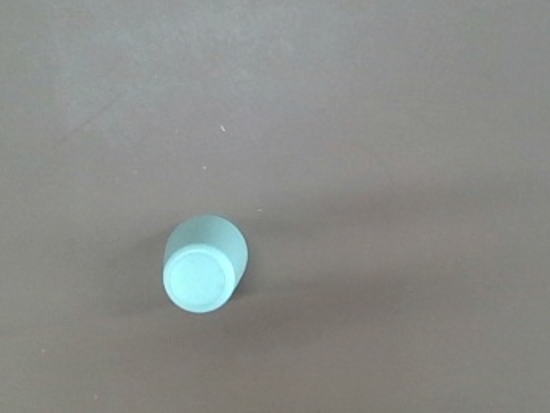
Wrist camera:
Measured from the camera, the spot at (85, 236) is 56.0 centimeters away.
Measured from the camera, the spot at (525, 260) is 57.9 centimeters away.
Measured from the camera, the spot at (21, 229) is 55.7 centimeters away.
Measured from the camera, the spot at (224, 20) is 53.6 centimeters away.
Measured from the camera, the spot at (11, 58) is 53.4 centimeters away.
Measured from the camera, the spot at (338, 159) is 55.8 centimeters away.
